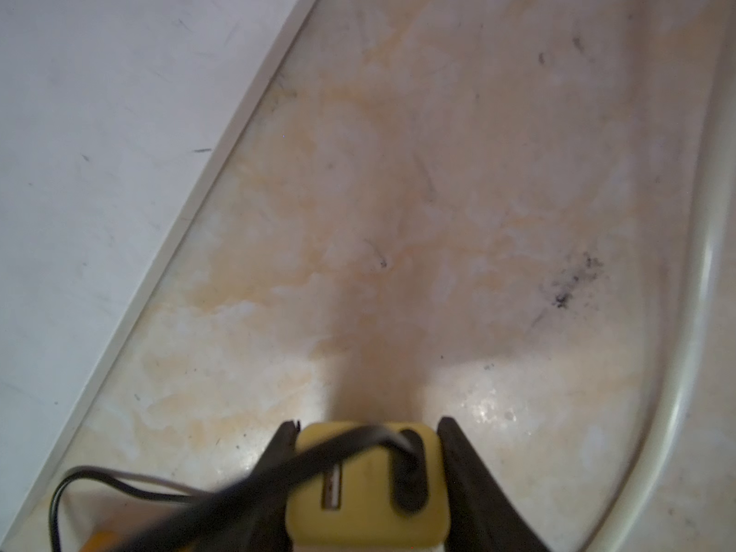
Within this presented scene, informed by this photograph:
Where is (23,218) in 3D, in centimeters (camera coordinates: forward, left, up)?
(10.5, 11.9, 1.9)

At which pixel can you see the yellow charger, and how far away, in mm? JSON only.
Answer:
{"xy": [369, 521], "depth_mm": 71}

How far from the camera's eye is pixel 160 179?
0.326ft

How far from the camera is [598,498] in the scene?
127 millimetres

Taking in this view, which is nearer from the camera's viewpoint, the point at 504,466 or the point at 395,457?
the point at 395,457

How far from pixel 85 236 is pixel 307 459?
103 millimetres

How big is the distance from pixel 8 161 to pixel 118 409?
0.096 metres

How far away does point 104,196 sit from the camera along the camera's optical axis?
0.101 m

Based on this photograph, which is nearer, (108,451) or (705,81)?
(705,81)

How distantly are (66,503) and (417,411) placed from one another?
0.168m

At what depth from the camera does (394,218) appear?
0.365ft

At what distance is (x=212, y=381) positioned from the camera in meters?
0.129

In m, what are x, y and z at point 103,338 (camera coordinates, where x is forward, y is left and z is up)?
(0.112, 0.097, -0.021)

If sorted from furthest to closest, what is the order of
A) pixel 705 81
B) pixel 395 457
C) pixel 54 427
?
pixel 54 427, pixel 705 81, pixel 395 457

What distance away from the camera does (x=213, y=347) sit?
0.126 m

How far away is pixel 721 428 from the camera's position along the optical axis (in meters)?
0.118

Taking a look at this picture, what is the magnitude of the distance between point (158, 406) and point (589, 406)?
0.176 m

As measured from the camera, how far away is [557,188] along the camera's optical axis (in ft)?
0.348
